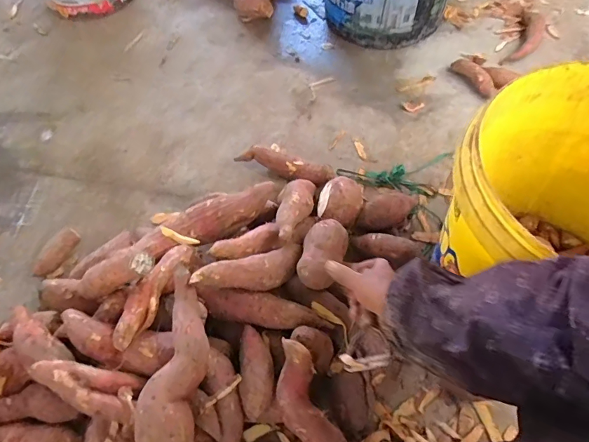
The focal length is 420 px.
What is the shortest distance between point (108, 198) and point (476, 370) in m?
0.755

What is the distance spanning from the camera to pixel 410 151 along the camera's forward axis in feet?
2.918

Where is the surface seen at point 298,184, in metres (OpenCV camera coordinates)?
(0.007, -0.068, 0.763)

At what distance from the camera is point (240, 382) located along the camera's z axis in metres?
0.569

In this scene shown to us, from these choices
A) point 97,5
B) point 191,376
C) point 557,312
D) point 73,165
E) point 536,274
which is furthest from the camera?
point 97,5

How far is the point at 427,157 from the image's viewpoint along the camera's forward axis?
888 millimetres

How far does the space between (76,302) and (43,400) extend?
14.3cm

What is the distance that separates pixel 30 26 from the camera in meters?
1.179

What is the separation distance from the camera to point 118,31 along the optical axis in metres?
1.201

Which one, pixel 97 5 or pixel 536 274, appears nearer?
pixel 536 274

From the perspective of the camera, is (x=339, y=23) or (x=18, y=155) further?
(x=339, y=23)

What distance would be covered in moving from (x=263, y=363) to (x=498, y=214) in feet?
1.180

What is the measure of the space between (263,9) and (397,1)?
37.5 centimetres

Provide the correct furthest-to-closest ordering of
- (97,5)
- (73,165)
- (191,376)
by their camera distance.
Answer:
1. (97,5)
2. (73,165)
3. (191,376)

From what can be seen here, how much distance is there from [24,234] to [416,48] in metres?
0.962

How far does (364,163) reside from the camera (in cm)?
87.2

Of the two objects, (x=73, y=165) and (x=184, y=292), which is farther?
(x=73, y=165)

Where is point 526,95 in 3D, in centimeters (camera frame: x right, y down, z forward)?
(29.3, -15.9, 52.4)

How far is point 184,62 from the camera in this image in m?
1.025

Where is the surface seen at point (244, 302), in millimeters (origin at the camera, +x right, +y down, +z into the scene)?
(-74, 121, 614)

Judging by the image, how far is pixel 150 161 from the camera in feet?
2.942

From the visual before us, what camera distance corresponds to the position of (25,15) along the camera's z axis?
1206mm
